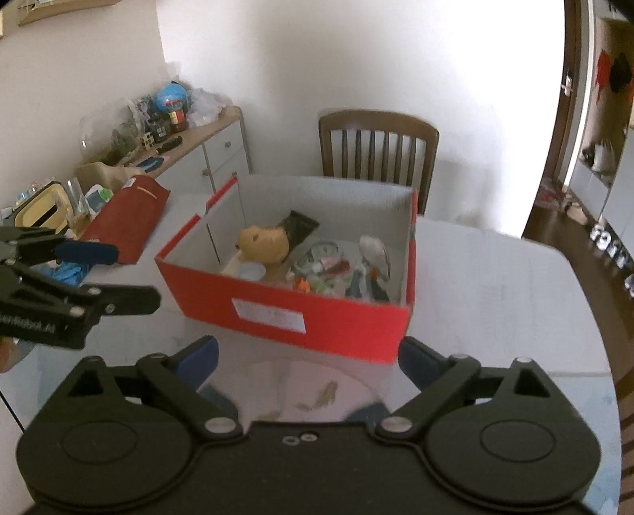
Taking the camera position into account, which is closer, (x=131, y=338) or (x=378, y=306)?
(x=378, y=306)

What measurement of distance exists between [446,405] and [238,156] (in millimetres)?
1218

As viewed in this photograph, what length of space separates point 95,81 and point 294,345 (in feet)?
3.510

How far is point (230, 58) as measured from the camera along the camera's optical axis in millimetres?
956

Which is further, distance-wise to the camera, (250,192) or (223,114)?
(223,114)

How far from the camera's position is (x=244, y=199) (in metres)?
0.465

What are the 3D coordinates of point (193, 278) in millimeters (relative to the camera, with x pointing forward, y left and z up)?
(291, 129, -21)

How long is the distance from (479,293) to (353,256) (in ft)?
0.636

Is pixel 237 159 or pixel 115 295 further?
pixel 237 159

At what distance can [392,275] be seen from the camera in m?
0.407

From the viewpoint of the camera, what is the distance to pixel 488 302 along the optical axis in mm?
359

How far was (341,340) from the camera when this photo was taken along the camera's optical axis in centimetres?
29.4

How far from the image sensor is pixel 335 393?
0.285 meters

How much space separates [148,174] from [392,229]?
65.8cm

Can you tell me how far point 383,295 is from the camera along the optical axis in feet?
1.149

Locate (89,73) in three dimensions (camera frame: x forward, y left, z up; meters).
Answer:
(0.629, 0.754, 0.632)

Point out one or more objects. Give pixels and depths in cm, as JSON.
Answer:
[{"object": "sideboard", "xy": [204, 157], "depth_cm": 92.3}]

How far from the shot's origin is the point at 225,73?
100.4 cm
